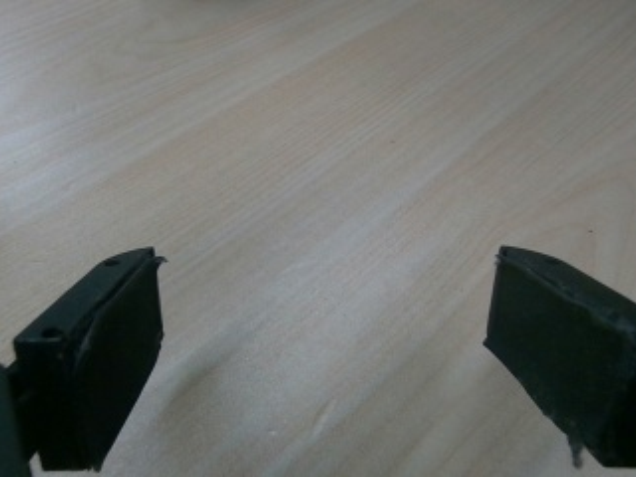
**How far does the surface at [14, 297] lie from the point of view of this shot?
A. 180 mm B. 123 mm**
B. 123 mm

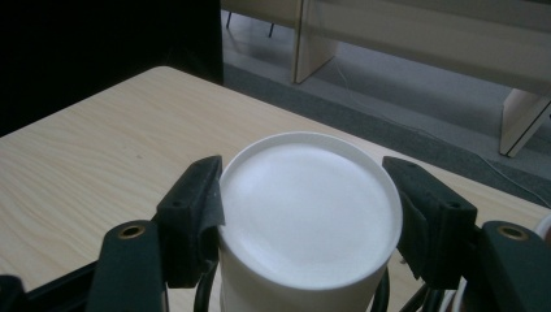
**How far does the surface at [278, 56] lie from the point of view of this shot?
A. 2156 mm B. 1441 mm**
A. 2156 mm

